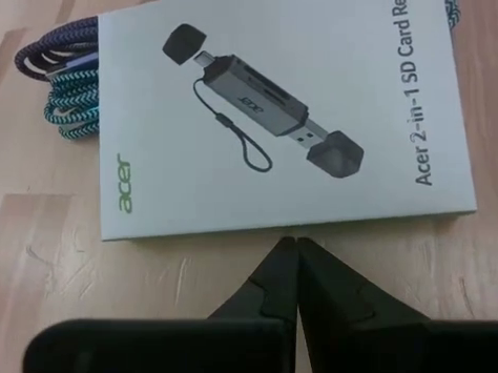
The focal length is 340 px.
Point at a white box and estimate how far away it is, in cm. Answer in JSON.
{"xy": [338, 50], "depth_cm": 10.3}
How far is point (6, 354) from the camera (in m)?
0.126
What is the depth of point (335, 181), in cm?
9.9
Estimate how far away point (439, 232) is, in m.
0.104
